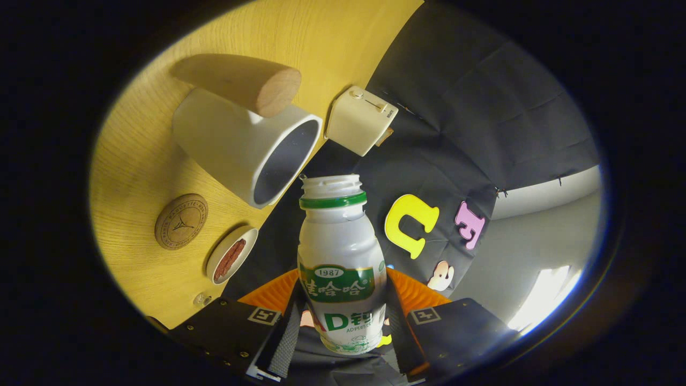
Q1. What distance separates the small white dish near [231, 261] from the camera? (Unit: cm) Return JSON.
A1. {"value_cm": 30.4}

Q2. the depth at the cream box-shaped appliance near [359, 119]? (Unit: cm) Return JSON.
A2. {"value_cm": 39.0}

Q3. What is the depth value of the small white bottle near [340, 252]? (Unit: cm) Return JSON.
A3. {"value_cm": 8.8}

